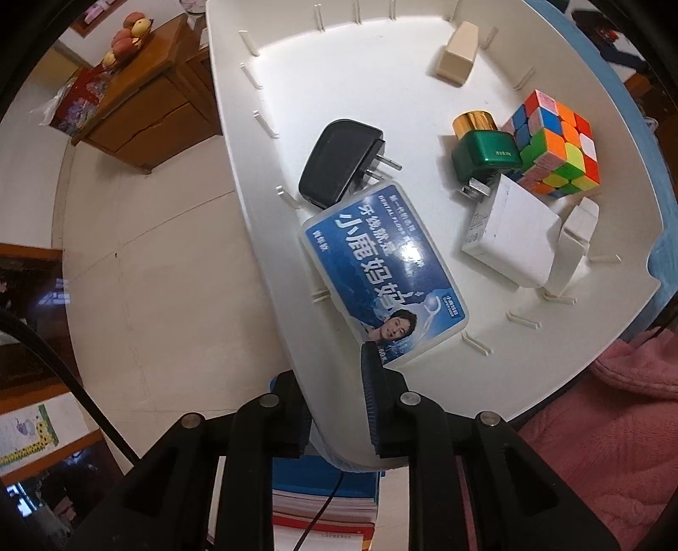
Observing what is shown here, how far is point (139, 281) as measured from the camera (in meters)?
0.893

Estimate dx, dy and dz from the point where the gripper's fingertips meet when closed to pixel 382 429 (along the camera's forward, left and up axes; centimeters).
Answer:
(-5.9, -1.3, -1.1)

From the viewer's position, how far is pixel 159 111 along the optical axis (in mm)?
585

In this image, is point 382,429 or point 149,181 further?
point 149,181

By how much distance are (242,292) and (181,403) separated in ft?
1.959

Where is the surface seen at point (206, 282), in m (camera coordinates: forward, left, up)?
(0.888, 0.508, 0.002)

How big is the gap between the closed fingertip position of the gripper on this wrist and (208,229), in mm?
945

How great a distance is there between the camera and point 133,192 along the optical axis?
0.898 meters

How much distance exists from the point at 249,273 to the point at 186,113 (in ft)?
2.181

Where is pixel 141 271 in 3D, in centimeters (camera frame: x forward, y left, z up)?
(89.2, 87.0, 5.2)

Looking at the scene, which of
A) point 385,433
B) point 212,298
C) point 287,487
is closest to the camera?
point 385,433

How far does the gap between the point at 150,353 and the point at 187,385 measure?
0.765 ft

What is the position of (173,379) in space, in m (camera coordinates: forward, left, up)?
(0.891, 0.717, -0.414)

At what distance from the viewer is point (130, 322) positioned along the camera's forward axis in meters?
0.894

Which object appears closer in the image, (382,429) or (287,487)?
(382,429)

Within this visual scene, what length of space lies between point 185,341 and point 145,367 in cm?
30.7

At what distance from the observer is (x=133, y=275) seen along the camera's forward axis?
0.894 metres

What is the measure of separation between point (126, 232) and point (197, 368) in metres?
0.720

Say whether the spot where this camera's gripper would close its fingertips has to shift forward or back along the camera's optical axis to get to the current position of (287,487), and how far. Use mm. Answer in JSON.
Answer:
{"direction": "forward", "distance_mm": 527}

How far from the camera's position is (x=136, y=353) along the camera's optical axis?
2.936ft

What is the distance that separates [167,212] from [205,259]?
0.300 m

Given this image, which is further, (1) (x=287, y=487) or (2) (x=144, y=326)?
(2) (x=144, y=326)

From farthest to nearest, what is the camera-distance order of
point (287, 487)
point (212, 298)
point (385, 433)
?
point (212, 298) > point (287, 487) > point (385, 433)

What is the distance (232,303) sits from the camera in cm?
88.6

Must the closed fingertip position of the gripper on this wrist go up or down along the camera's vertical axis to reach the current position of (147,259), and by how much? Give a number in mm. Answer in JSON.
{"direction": "up", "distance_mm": 137}

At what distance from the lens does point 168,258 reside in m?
0.891

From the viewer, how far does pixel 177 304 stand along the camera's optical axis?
890 millimetres
